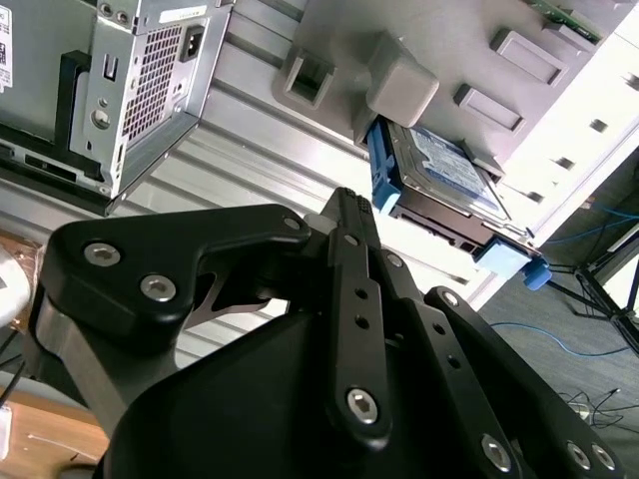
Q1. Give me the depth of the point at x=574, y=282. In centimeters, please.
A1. Roughly 142.6 centimeters.

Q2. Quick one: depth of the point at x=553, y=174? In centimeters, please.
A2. Roughly 37.2 centimeters.

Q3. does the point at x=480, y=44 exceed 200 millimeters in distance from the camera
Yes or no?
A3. Yes.

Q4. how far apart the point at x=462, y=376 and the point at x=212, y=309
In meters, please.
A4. Roughly 0.061 meters.

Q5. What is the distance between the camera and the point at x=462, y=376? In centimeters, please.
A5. Roughly 8.0 centimeters.

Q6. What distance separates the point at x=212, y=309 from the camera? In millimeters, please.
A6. Roughly 101 millimeters.

